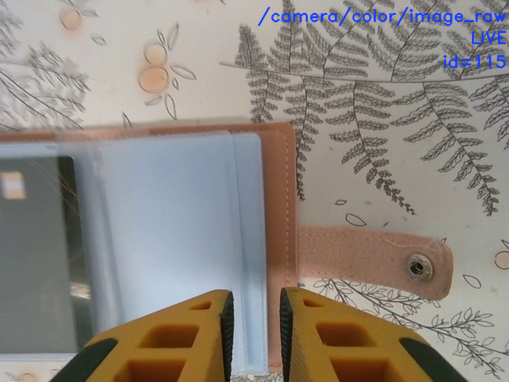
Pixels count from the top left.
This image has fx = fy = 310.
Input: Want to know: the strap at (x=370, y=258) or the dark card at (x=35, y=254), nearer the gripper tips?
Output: The strap
